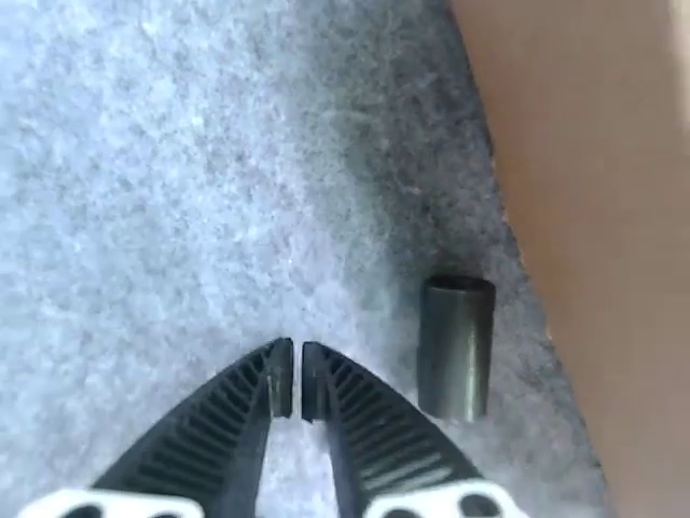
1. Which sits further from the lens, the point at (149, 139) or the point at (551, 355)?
the point at (551, 355)
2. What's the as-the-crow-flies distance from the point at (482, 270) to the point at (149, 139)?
89 mm
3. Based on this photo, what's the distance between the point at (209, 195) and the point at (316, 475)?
80 mm
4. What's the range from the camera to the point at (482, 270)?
132 mm
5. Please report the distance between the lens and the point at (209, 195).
117 mm
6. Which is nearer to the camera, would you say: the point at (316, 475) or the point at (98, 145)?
the point at (98, 145)
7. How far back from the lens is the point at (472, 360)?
118 mm
